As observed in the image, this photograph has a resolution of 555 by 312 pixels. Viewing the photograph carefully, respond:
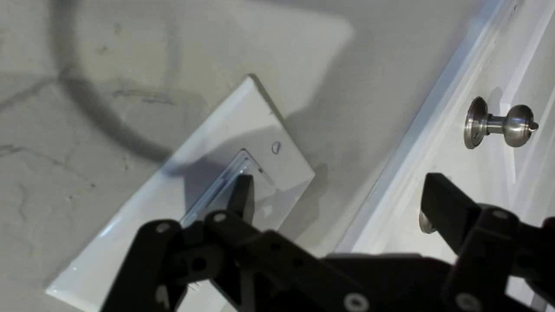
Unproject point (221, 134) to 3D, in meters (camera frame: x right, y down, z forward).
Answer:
(-0.028, -0.011, 0.152)

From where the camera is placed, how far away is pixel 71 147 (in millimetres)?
116

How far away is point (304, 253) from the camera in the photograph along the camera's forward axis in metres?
0.089

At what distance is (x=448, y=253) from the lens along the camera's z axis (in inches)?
17.30

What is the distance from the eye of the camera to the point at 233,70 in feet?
0.512

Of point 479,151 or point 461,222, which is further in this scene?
point 479,151

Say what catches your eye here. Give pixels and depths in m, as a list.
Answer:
- plate (169, 204): 0.140 m

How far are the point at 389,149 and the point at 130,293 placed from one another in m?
0.234

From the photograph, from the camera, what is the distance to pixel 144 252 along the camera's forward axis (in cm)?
9.5

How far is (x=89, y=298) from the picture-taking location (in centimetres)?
12.4

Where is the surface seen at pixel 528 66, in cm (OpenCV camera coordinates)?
(44.3, -16.2, 56.7)

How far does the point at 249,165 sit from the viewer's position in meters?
0.163

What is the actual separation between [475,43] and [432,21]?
8.1 cm

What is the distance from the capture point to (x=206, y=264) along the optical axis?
0.115 metres

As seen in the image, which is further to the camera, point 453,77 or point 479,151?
point 479,151

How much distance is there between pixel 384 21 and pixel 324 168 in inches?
4.68

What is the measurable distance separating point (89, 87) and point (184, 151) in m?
0.044

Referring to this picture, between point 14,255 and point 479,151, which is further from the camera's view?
point 479,151
